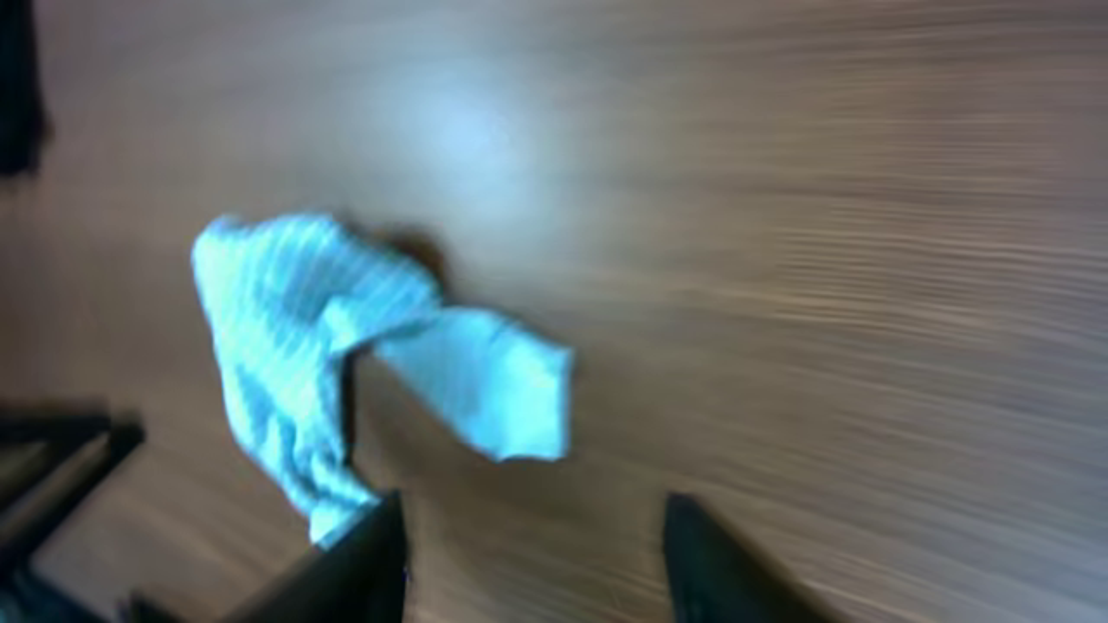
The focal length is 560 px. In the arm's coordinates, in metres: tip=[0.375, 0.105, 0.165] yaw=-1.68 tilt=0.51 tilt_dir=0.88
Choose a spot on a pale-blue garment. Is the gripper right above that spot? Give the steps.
Pale-blue garment: at (309, 293)
Where the gripper would land: (716, 333)
Error right in the picture ≈ -0.229 m
Error up in the picture ≈ 0.008 m
Picture right, in the arm's axes = (cos(yaw), sin(yaw)) = (cos(-1.68), sin(-1.68)) = (-0.109, -0.994)
Picture up, in the arm's axes = (-sin(yaw), cos(yaw)) = (0.994, -0.109)
Move = error right × picture right + error up × picture up = -0.229 × (-0.109, -0.994) + 0.008 × (0.994, -0.109) = (0.033, 0.227) m
Target = tip + move = (0.375, 0.105) + (0.033, 0.227) = (0.408, 0.332) m
Length of the move = √(0.033² + 0.227²) = 0.229 m
Lined up (within 0.02 m)? 0.229 ≥ 0.02, so no
